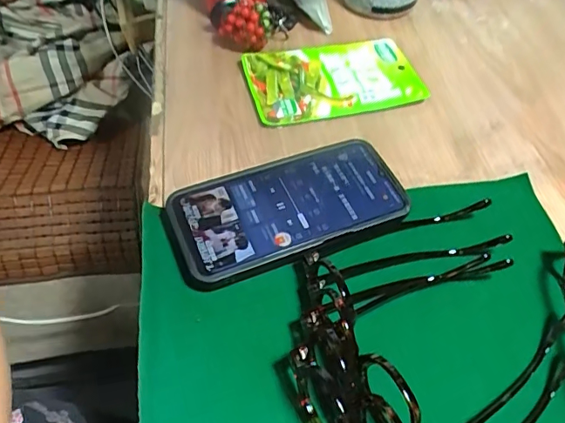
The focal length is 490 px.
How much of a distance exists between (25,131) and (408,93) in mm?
808

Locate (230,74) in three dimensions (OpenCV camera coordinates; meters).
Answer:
(-0.050, -0.131, 0.467)

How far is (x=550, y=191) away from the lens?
389mm

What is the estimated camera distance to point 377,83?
45.9 centimetres

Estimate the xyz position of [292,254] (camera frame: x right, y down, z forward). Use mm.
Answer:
(7, 29, 331)

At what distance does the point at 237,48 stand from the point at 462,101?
22.1cm

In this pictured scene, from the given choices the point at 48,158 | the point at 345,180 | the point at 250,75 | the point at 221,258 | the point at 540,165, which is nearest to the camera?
the point at 221,258

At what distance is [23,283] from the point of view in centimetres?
85.3

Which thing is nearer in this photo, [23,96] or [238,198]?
[238,198]

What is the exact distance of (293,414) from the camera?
281 millimetres

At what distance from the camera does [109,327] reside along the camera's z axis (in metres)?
0.879

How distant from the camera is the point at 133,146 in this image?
950 mm

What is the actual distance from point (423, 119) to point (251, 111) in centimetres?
15.4

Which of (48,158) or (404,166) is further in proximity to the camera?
(48,158)

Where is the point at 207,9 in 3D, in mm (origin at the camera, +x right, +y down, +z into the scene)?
(-81, -219, 528)

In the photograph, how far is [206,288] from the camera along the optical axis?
0.317m

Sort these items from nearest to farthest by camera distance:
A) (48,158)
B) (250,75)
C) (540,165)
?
(540,165) < (250,75) < (48,158)

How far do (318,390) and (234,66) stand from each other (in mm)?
320

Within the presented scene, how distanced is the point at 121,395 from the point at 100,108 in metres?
0.582

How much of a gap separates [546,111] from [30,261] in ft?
2.628

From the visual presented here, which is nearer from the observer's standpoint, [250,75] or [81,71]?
[250,75]

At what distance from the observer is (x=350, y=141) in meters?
0.395

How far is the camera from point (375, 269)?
13.00 inches
